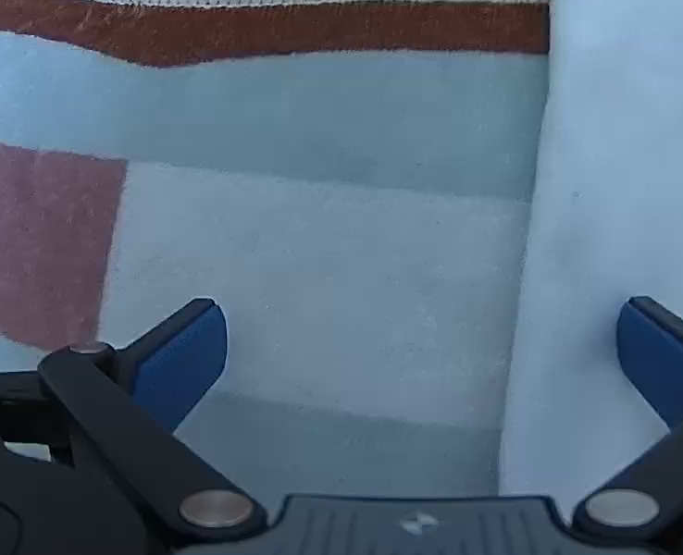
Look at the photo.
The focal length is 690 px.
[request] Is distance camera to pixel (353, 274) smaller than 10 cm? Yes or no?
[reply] no
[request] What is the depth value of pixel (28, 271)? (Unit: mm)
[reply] Roughly 178 mm from the viewpoint.
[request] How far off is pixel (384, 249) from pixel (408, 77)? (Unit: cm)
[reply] It comes to 4.4 cm.
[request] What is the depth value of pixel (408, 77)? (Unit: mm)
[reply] Looks like 169 mm.
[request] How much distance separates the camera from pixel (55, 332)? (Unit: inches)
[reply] Maybe 6.9 in.
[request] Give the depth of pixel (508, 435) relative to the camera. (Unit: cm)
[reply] 15.0 cm.
